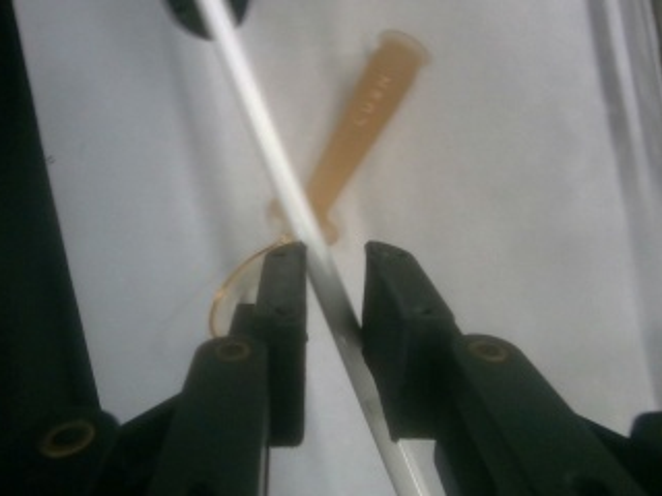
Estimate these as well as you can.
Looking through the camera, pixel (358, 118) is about 161 mm away.
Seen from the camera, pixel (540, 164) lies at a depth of 186 mm.
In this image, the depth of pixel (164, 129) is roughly 167 mm.
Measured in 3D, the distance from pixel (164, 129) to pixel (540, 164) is 149 mm.
